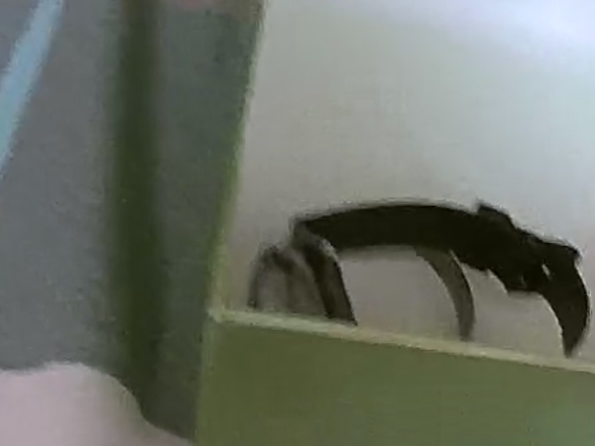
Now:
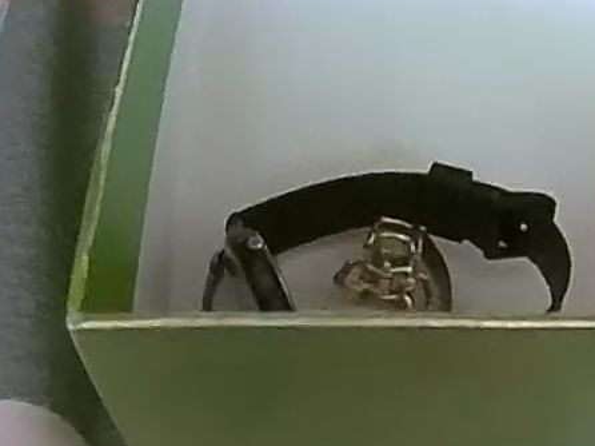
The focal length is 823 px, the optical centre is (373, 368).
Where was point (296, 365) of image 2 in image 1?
[396, 376]
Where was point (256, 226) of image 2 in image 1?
[324, 235]
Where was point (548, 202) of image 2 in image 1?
[574, 253]
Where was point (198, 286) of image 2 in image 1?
[246, 275]
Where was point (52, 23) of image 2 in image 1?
out of view
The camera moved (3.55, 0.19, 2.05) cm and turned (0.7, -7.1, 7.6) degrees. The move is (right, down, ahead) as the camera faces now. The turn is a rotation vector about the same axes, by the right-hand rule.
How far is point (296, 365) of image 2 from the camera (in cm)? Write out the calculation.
In image 1: (396, 376)
Lens distortion: small
Corrected for the turn = (396, 376) rotated by (-0.7, 7.1, -7.6) degrees = (500, 376)
Disparity in x = 500 - 296 = 204 px
Pixels from centre = 500 - 373 = 127 px
Depth = (focal length × move right - pixels from centre × move ahead) / disparity = (823 × 3.55 - 127 × 2.05) / 204 = (2921.65 - 260.35) / 204 = 2661.3 / 204 = 13.0 cm
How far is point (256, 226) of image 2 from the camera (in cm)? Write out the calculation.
In image 1: (324, 235)
Lens distortion: small
Corrected for the turn = (324, 235) rotated by (-0.7, 7.1, -7.6) degrees = (409, 246)
Disparity in x = 409 - 256 = 153 px
Pixels from centre = 409 - 373 = 36 px
Depth = (focal length × move right - pixels from centre × move ahead) / disparity = (823 × 3.55 - 36 × 2.05) / 153 = (2921.65 - 73.8) / 153 = 2847.85 / 153 = 18.6 cm
